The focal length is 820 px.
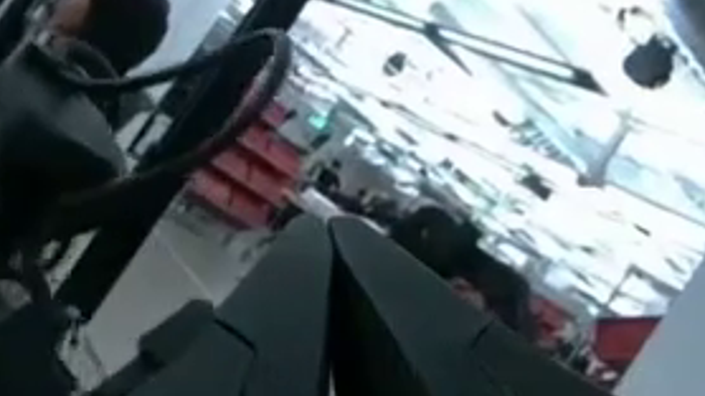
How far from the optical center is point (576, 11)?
4.69 m

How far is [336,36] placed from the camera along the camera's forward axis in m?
5.57

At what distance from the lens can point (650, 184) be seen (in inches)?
180.54

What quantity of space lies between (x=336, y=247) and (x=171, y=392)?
3.7 cm

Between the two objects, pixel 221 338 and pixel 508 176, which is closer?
pixel 221 338

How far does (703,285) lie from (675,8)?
1.19m

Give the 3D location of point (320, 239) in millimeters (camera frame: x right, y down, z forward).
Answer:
(-4, 5, 98)

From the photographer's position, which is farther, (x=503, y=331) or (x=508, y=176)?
(x=508, y=176)

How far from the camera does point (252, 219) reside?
20.917 feet

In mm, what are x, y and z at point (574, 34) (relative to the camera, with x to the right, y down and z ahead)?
(1262, -947, 4820)

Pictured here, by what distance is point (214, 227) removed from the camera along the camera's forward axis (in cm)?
648.0

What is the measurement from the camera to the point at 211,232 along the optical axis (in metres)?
6.50

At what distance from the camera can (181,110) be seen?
764mm

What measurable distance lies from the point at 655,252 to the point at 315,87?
242.0 centimetres

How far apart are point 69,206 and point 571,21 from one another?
474.1 cm

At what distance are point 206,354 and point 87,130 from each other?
0.29 meters

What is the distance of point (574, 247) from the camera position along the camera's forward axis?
4.72m

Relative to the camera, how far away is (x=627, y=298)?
176.19 inches

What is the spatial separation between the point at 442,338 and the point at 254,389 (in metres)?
0.02

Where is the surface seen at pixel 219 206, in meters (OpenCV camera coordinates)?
(-1.048, 0.065, 6.380)
